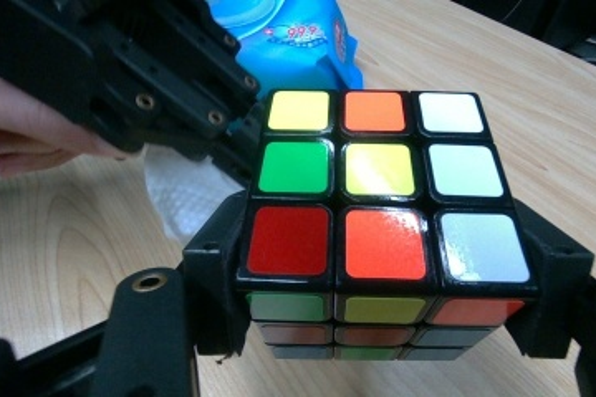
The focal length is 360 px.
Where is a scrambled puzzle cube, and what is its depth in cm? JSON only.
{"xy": [378, 187], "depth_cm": 6.9}
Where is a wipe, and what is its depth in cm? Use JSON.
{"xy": [184, 194], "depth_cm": 13.8}
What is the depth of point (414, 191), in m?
0.07
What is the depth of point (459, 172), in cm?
7.1
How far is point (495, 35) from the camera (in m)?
0.41
